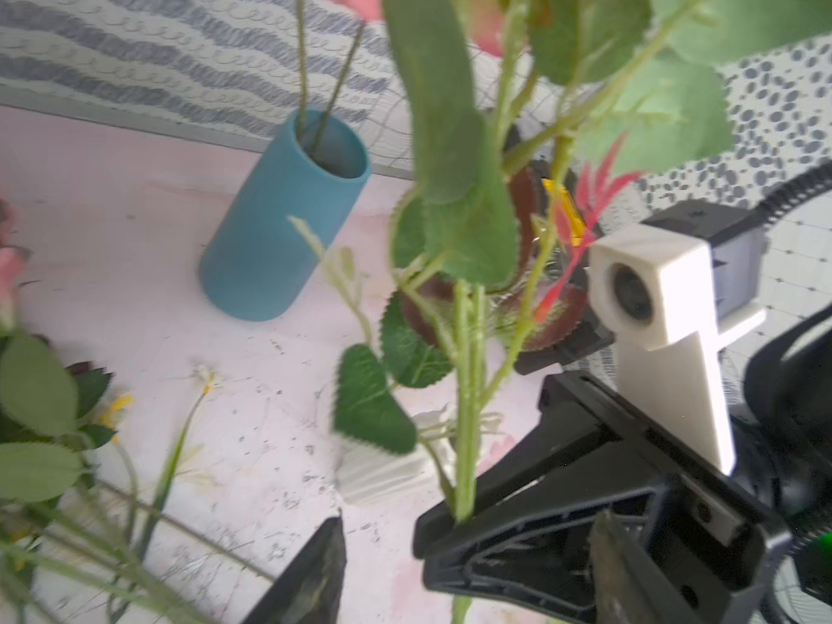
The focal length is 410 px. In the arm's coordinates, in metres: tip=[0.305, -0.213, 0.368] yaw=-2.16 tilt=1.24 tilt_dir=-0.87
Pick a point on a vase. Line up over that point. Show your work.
Vase: at (259, 263)
Where the gripper would land: (171, 618)
Gap right in the picture ≈ -0.042 m (measured in the arm's xy plane; from this camera angle, the point appears right of the landing spot)
Gap up in the picture ≈ 0.236 m
Picture right, in the arm's axes = (cos(yaw), sin(yaw)) = (cos(-2.16), sin(-2.16)) = (-0.556, -0.831)
Picture up, in the arm's axes = (-sin(yaw), cos(yaw)) = (0.831, -0.556)
Move = gap right × picture right + gap up × picture up = -0.042 × (-0.556, -0.831) + 0.236 × (0.831, -0.556) = (0.219, -0.096) m
Target = tip + move = (0.305, -0.213) + (0.219, -0.096) = (0.524, -0.309) m
Length of the move = √(0.219² + (-0.096)²) = 0.239 m
Lined up already (within 0.02 m)? 0.239 ≥ 0.02, so no
